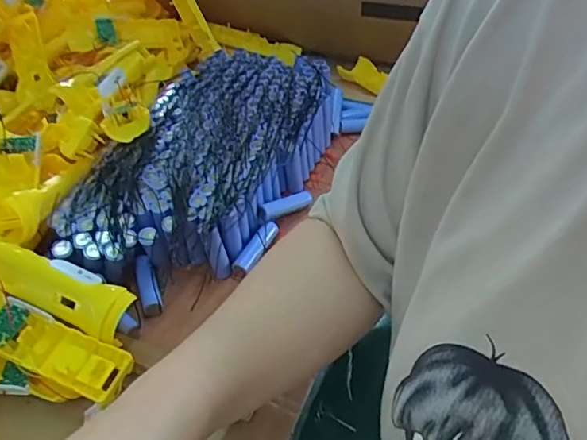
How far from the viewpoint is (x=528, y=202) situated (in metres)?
0.219

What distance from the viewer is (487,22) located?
0.237 m

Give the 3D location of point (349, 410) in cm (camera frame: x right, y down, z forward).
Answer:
(4.6, 15.7, 43.9)

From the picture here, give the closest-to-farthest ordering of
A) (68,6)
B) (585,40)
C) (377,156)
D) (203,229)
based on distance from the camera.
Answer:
1. (585,40)
2. (377,156)
3. (203,229)
4. (68,6)

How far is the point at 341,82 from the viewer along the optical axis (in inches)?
32.87

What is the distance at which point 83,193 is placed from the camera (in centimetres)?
51.4

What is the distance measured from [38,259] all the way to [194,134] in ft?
0.730

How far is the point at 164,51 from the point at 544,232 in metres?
0.748

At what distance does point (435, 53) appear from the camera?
0.892ft

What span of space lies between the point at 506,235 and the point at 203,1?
2.997ft

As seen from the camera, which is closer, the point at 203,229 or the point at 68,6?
the point at 203,229

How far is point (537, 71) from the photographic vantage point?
22.1 cm

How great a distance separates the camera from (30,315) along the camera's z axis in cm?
43.9

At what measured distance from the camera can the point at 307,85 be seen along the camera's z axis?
2.200ft

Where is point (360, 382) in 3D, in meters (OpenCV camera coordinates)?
(0.057, 0.138, 0.451)

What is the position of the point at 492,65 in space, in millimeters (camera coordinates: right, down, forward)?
(88, -68, 235)

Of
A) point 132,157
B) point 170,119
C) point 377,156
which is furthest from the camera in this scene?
point 170,119

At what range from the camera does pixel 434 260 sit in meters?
0.270

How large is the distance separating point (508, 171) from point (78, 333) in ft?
1.171

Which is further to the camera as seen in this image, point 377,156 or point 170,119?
point 170,119

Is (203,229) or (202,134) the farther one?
(202,134)

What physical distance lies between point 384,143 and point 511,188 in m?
0.106

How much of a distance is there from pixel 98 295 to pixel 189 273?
105 millimetres
